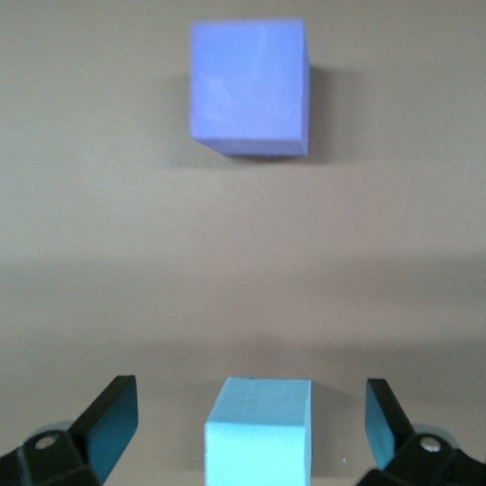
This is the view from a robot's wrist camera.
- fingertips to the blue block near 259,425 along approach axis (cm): 5.4
